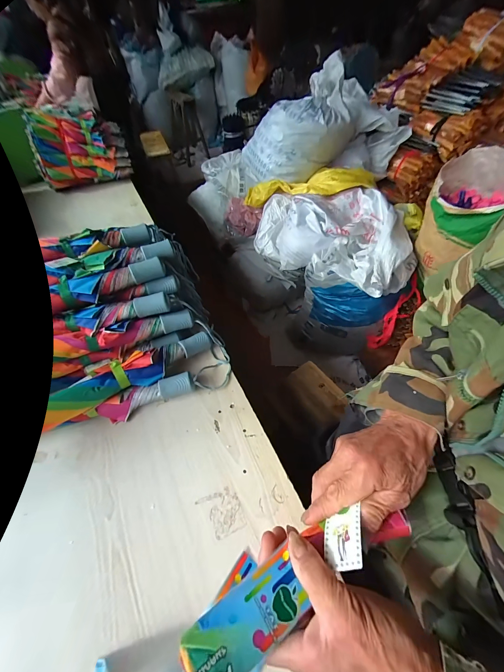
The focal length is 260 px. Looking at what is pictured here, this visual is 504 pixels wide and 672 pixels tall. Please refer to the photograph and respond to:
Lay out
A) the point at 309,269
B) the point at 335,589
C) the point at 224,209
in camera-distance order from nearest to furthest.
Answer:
the point at 335,589 → the point at 309,269 → the point at 224,209

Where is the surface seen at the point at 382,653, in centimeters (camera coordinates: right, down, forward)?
(9.8, 23.8, 19.7)

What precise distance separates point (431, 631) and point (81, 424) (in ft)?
1.81

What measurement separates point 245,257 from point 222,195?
37.3 cm

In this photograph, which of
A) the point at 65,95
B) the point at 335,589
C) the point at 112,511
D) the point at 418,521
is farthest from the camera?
the point at 65,95

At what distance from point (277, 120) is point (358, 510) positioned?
162.5 cm

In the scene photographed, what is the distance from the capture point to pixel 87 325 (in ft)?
1.44

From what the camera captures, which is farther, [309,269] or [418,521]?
[309,269]

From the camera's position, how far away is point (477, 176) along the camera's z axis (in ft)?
3.55

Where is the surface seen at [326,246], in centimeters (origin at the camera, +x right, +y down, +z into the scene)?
(32.8, -39.2, 115.5)

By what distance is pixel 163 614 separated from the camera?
0.30 m

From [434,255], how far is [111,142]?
4.268 ft

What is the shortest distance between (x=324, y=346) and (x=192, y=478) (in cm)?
108.7

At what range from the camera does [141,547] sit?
1.140 ft

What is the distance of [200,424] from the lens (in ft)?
1.46

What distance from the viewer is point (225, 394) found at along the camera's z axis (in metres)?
0.48

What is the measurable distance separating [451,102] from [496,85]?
17.8 centimetres

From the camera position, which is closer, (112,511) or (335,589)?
(335,589)

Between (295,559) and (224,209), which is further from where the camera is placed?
(224,209)

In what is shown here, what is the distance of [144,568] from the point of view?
33.3 centimetres

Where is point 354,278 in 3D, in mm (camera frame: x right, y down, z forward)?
(420, -233, 1069)

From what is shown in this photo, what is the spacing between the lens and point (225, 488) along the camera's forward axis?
386 millimetres

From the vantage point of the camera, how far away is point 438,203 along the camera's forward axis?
919mm
